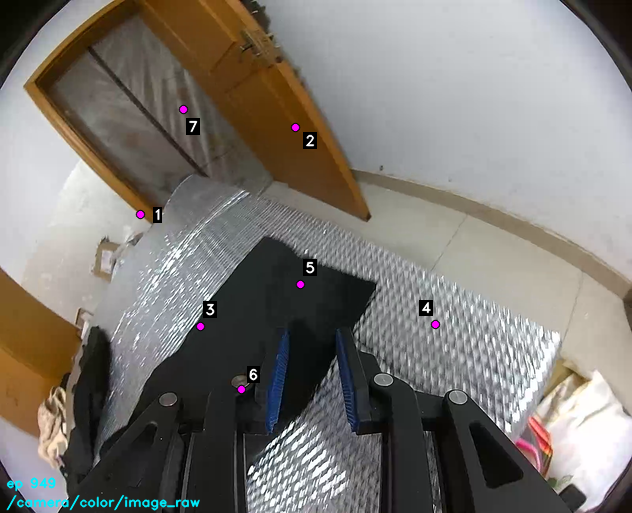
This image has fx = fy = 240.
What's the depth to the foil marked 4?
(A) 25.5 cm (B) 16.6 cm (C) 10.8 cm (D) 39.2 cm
C
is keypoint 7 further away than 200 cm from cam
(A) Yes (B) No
B
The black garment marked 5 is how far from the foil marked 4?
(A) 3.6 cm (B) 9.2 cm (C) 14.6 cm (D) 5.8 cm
B
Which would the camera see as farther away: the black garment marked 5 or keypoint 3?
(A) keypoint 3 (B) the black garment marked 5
A
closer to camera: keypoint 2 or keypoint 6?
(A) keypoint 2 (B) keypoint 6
B
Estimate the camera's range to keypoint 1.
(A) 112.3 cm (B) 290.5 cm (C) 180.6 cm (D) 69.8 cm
A
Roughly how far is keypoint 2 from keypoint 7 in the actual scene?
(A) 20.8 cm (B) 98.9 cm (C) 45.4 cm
B
